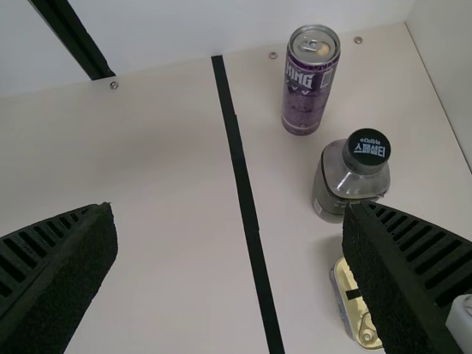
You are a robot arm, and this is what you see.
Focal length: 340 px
Prompt: open gripper how much for the can at (314, 45)? Use a full sentence.
Response: Width-wise, the can at (314, 45) comes in at 5cm.

